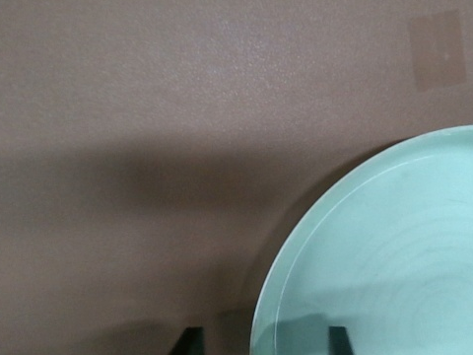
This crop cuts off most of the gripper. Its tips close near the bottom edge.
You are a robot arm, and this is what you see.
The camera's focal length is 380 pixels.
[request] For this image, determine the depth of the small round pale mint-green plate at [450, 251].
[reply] 6.8 inches
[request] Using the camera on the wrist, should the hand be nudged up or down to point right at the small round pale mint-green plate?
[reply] Up
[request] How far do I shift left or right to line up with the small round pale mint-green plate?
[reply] 3.3 inches to the right
